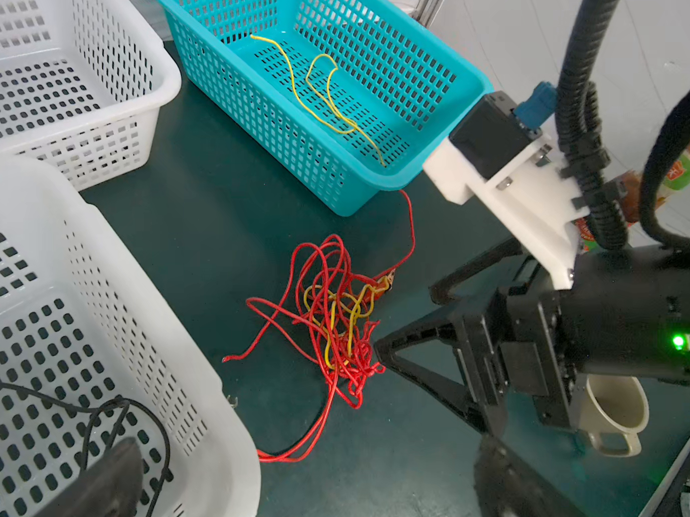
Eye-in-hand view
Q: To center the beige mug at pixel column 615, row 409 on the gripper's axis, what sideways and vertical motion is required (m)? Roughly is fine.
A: Go 0.31 m right and 0.18 m down.
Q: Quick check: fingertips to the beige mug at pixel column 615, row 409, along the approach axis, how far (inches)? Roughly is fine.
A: Close to 7 in.
